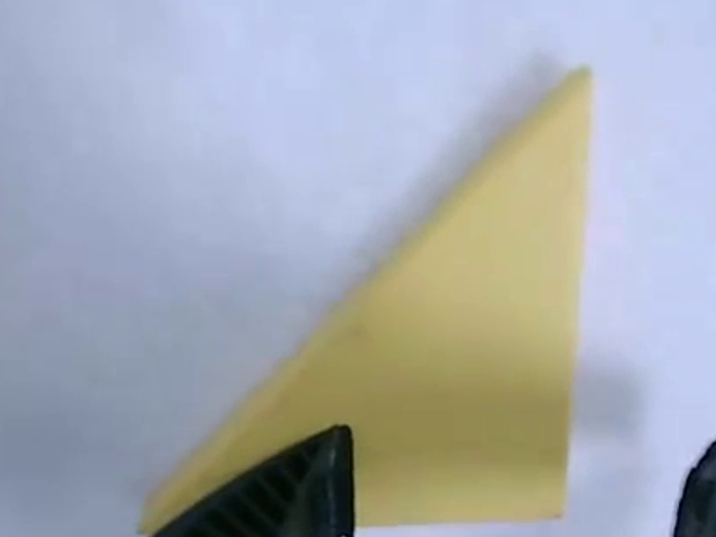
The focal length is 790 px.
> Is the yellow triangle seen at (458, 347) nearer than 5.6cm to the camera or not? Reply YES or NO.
NO
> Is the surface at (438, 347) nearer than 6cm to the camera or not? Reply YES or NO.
NO
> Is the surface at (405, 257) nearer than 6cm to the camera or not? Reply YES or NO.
NO
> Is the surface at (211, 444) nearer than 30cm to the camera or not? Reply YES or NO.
YES
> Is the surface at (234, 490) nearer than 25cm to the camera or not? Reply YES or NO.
YES
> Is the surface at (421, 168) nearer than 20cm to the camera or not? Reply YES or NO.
YES
